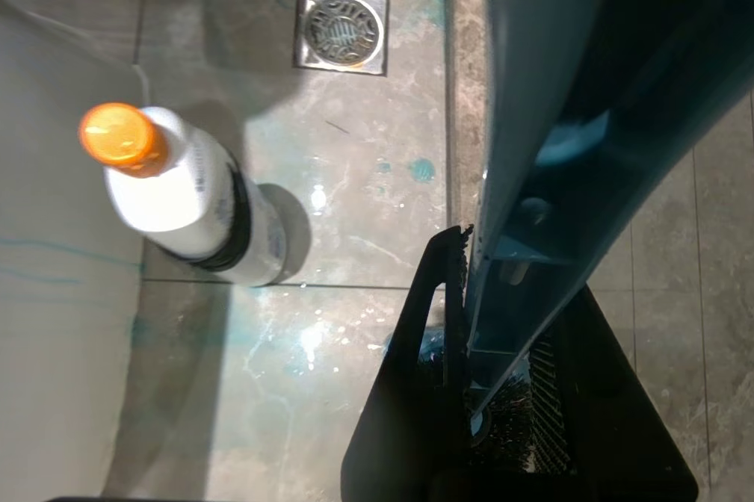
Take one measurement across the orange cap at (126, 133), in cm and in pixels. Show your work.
Real span ≈ 3.3 cm
Endpoints: (113, 166), (137, 109)
Apparent span = √((137 - 113)² + (166 - 109)²) = 62 px
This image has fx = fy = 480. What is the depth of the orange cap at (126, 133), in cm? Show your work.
Distance from the camera = focal length · real span / apparent span = 480 · 3.3 / 62 = 25.5 cm
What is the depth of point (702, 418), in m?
0.518
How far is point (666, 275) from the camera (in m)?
0.545
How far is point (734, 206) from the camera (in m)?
0.570
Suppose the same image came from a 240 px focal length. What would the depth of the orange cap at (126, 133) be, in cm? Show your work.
Distance from the camera = focal length · real span / apparent span = 240 · 3.3 / 62 = 12.8 cm
